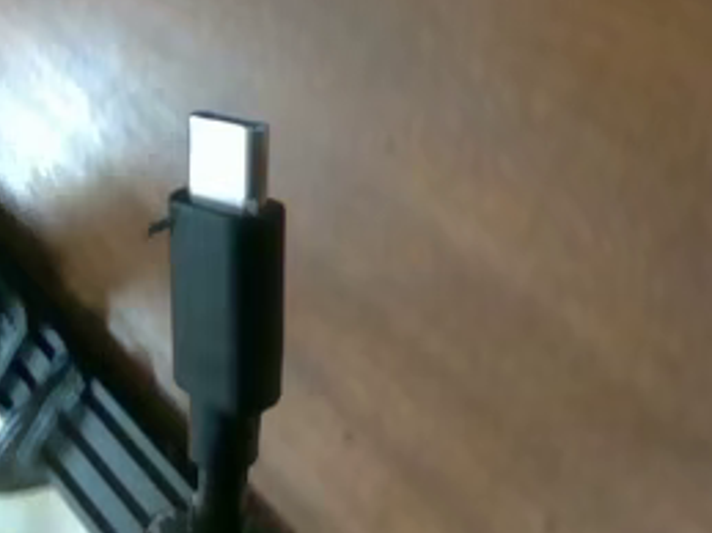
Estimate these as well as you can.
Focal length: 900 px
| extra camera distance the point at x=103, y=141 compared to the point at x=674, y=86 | 12.1 centimetres |
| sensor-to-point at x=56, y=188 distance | 44.9 centimetres |
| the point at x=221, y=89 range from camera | 40.1 centimetres |
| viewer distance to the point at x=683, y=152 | 31.2 centimetres |
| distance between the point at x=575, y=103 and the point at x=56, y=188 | 26.3 centimetres |
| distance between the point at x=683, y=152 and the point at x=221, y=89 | 19.6 centimetres |
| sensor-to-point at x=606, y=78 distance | 32.4 centimetres |
